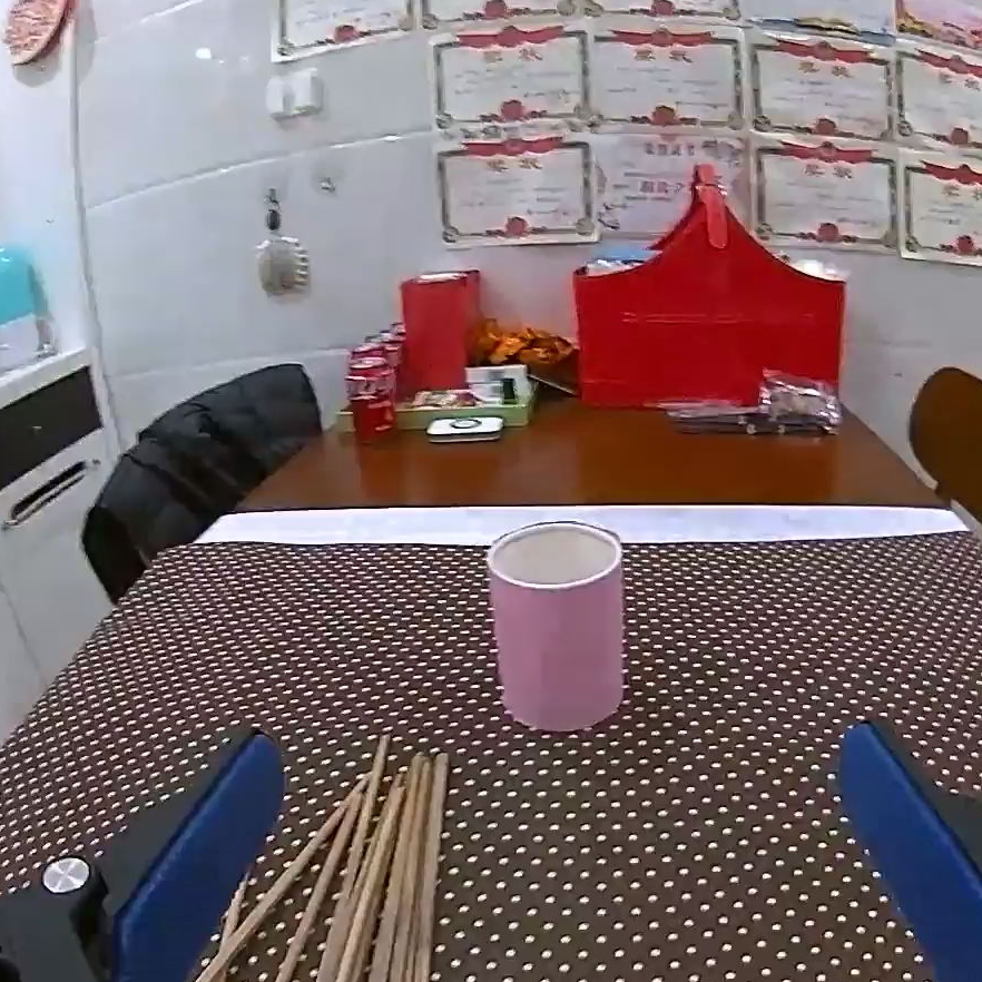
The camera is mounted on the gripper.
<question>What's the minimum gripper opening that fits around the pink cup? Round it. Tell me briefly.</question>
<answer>I'd put it at 3 inches.</answer>
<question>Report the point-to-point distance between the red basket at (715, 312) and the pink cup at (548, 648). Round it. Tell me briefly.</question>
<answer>About 28 inches.</answer>
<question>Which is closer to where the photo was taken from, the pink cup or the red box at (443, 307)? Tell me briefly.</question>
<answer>The pink cup is nearer.</answer>
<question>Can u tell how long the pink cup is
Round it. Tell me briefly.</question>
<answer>Roughly 5 inches.</answer>
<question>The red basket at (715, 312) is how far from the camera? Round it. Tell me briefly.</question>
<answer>Approximately 38 inches.</answer>
